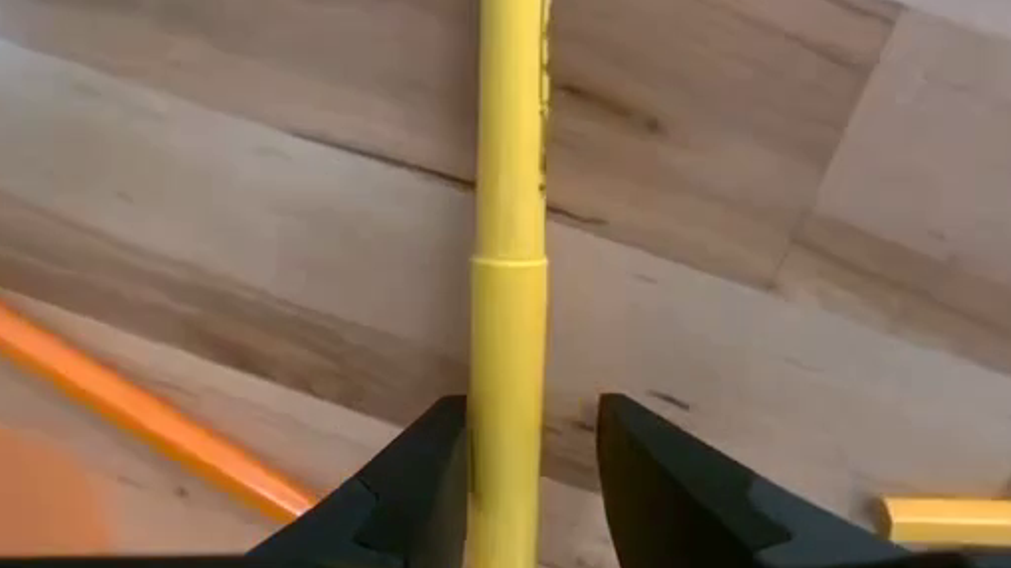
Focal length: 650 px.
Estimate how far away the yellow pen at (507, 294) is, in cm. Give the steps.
True span ≈ 1.2 cm
Edge pixels: (472, 294), (548, 296)
Span in the image = √((548 − 472)² + (296 − 294)²) = 76 px
Depth = focal length × true span / span in the image = 650 × 1.2 / 76 = 10.3 cm
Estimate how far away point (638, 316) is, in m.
0.11
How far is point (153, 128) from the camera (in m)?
0.11
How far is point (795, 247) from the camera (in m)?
0.10
